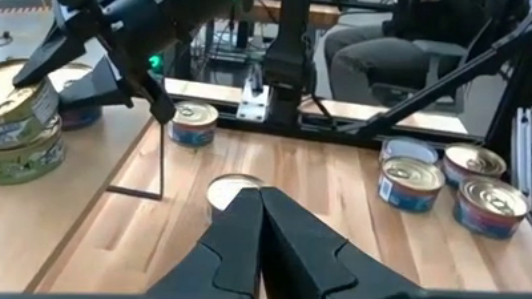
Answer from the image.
> To get to the green-labelled can located at 12,165, does the gold-lidded can located at 0,114 need to travel up or down in the frame?
down
> Is the gripper located left or right of the gold-lidded can located at 0,114 in the camera view?
right
> Is the green-labelled can located at 12,165 right of the claw?
no
> Moving the gripper 45 centimeters ahead, are its fingertips carried past the gold-lidded can located at 0,114?
yes
